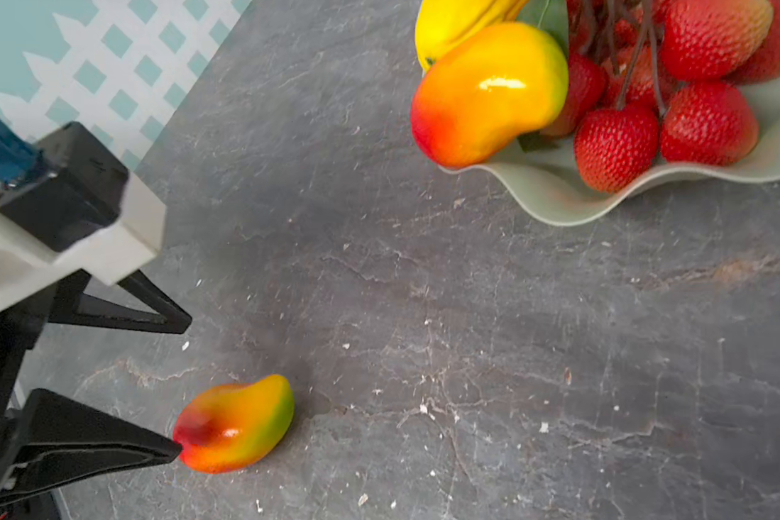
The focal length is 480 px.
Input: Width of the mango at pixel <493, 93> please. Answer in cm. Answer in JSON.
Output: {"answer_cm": 4.6}
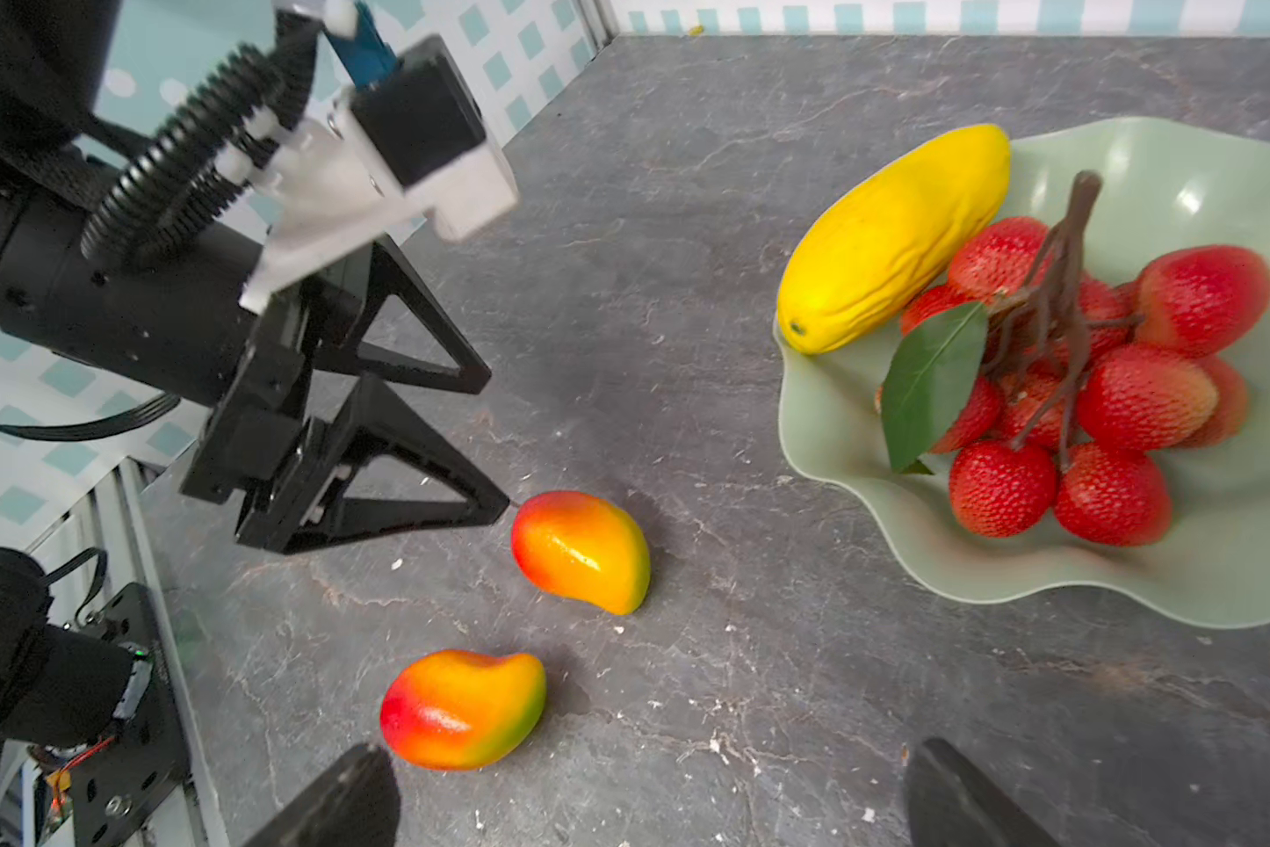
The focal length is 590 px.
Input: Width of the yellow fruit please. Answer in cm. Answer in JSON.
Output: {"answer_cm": 5.2}
